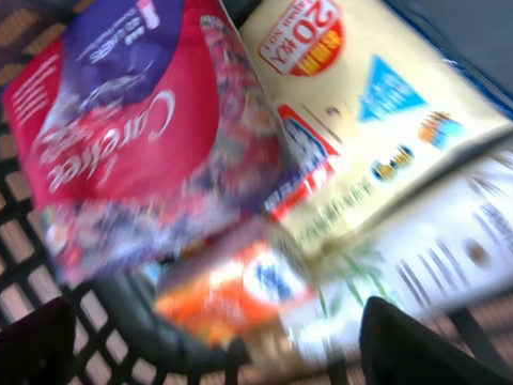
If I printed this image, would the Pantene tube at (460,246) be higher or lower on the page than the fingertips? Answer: In the image, the Pantene tube at (460,246) appears higher than the fingertips.
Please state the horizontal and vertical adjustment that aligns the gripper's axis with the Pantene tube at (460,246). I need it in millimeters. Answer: Shift 132 millimeters right and 33 millimeters down.
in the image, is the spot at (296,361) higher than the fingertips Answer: No.
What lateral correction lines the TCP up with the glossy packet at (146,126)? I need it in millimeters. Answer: 26 millimeters left, roughly.
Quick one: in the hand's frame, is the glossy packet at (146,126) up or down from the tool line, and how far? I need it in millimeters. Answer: Move 33 millimeters up.
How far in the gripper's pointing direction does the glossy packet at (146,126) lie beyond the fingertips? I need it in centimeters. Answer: That'd be 7.1 centimeters.
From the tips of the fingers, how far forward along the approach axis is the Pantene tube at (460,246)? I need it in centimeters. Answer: 8.0 centimeters.
